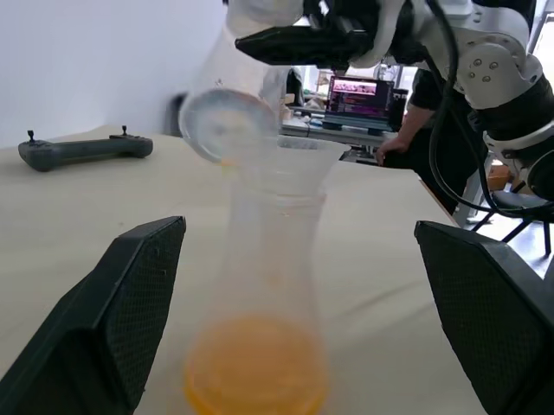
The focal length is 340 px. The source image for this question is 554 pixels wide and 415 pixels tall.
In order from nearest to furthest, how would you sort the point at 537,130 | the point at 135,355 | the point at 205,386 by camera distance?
1. the point at 135,355
2. the point at 205,386
3. the point at 537,130

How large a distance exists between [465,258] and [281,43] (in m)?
0.20

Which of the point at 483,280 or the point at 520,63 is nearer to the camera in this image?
the point at 483,280

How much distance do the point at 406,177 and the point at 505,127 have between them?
1.440ft

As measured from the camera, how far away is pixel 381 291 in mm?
313

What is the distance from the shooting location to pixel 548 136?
282 mm

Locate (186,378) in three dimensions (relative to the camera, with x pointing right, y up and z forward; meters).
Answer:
(-0.053, -0.102, 0.203)

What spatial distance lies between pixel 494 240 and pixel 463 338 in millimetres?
23

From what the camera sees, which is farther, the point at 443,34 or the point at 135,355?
the point at 443,34

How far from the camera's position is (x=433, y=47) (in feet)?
0.85

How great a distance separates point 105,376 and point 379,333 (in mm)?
239

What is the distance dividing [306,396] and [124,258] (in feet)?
0.57

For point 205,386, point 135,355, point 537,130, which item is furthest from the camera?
point 537,130

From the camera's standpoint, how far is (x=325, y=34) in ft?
0.75

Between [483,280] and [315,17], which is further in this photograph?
[315,17]

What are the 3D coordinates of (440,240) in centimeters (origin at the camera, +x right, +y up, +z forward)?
(4.3, -0.8, 8.7)

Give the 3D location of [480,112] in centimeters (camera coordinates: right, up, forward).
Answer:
(17.6, 8.2, 28.8)

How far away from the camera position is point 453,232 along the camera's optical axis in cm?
8.5

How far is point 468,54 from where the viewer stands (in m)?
0.26

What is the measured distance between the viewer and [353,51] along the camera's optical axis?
0.767 ft

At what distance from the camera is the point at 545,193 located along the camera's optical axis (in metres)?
0.31

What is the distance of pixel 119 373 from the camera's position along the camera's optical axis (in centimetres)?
6.1

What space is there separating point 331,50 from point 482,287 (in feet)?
0.68
